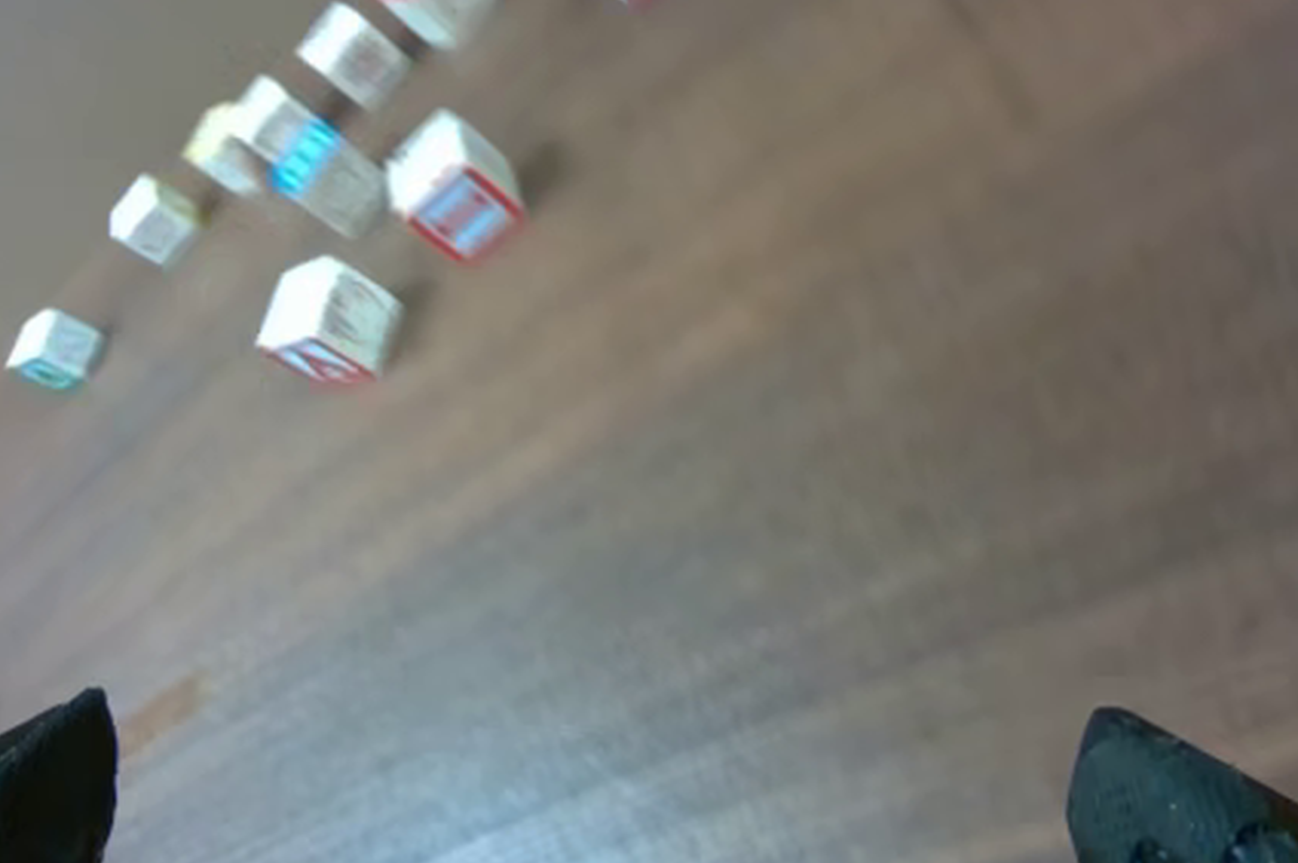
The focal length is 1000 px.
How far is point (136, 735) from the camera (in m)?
0.326
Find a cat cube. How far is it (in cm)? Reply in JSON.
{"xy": [451, 179], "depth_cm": 30.8}
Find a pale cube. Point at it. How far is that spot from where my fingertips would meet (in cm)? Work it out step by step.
Where the fingertips would meet: pixel (591, 756), depth ≈ 9.5 cm
Pale cube: pixel (56, 350), depth ≈ 51.3 cm
Ahead = object depth − fingertip depth = 51.3 − 9.5 = 41.8 cm
Right of the fingertips ≈ -27.9 cm
Down from the fingertips ≈ -5.6 cm
Distance = √(ahead² + right² + down²) = √(41.8² + (-27.9)² + (-5.6)²) = 50.6 cm
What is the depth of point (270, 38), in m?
0.550
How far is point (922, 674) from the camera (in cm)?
17.3
